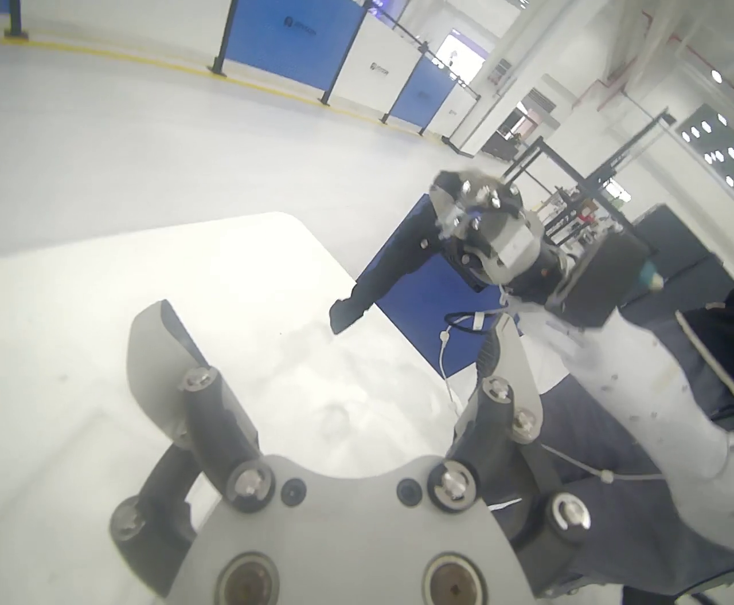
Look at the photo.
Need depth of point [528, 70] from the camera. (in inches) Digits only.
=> 183.4
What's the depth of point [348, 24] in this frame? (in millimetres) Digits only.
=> 2786
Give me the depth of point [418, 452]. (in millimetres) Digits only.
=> 438
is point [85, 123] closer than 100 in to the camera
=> Yes.
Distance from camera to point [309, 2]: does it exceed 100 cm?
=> Yes.
